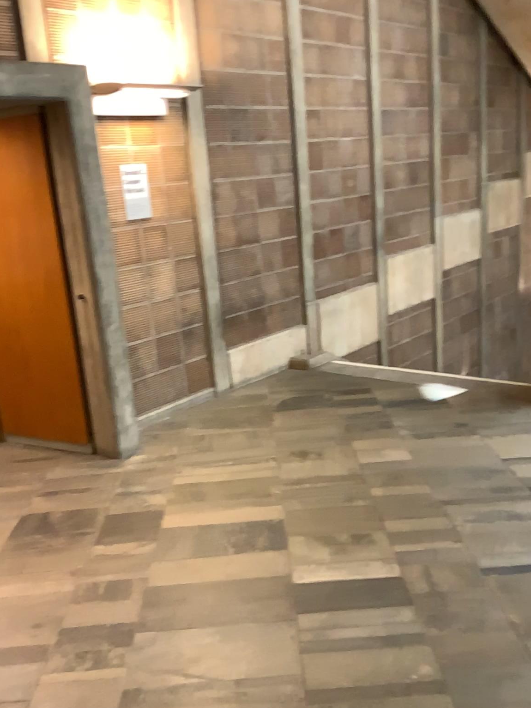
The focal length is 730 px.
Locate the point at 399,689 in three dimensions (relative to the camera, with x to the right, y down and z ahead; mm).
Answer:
(422, 1059, 2305)

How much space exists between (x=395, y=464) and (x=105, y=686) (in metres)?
2.10

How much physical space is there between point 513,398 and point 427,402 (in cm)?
57

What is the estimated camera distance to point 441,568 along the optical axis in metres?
2.97

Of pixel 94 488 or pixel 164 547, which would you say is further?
pixel 94 488

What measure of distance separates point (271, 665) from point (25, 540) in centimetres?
156

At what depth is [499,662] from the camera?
7.84ft

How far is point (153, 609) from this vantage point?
2.82m

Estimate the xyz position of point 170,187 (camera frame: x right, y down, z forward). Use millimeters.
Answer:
(-638, -1123, 4920)

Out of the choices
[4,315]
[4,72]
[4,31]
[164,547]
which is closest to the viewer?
[164,547]

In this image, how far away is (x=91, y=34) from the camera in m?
4.43

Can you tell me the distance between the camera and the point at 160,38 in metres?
4.81

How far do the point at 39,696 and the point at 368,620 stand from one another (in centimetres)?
116

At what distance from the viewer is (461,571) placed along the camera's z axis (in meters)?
2.93

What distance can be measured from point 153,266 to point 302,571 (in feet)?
8.52

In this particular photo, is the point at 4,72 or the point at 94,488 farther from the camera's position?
the point at 94,488

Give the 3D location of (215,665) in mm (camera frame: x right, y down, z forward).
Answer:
(-169, 1061, 2483)

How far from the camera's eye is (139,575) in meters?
3.09

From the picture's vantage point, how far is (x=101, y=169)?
4.59 m

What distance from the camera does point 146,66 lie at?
4754 millimetres

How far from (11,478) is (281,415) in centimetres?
174

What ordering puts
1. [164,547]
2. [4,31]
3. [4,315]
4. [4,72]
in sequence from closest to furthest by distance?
[164,547] < [4,72] < [4,31] < [4,315]

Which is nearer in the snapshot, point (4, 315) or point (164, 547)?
point (164, 547)
